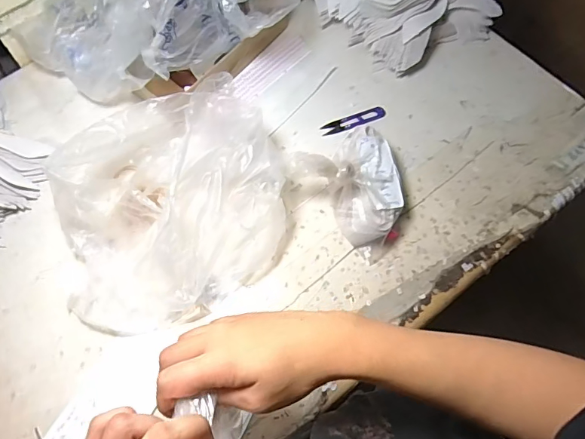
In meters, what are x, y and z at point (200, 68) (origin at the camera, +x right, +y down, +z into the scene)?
(-0.150, -0.245, 0.692)

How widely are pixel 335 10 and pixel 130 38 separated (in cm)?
33.8

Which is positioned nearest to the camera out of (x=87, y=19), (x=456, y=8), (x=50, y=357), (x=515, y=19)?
(x=50, y=357)

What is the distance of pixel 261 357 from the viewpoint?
318 millimetres

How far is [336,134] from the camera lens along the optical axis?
0.69 meters

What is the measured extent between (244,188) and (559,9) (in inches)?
60.96

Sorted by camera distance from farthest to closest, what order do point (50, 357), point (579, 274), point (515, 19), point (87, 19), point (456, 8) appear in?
point (515, 19), point (579, 274), point (456, 8), point (87, 19), point (50, 357)

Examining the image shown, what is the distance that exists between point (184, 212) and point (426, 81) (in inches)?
18.73

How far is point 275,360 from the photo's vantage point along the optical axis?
0.32 m

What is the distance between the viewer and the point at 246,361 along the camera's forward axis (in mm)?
315

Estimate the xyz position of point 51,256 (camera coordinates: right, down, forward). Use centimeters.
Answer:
(-34.0, 5.2, 58.6)

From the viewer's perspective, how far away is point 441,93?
29.19 inches

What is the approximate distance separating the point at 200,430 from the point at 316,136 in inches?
19.84

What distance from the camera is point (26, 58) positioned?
2.280 feet

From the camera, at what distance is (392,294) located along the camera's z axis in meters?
0.60

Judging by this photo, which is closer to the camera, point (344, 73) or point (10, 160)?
point (10, 160)

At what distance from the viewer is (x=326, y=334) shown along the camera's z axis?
33.4 centimetres

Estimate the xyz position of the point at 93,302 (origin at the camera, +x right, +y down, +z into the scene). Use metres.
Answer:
(-0.259, 0.109, 0.546)

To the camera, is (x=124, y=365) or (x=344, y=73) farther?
(x=344, y=73)

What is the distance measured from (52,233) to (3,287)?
96 mm

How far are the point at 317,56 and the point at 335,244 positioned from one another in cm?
34.2

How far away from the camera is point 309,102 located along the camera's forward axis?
2.352ft

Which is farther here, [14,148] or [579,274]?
[579,274]
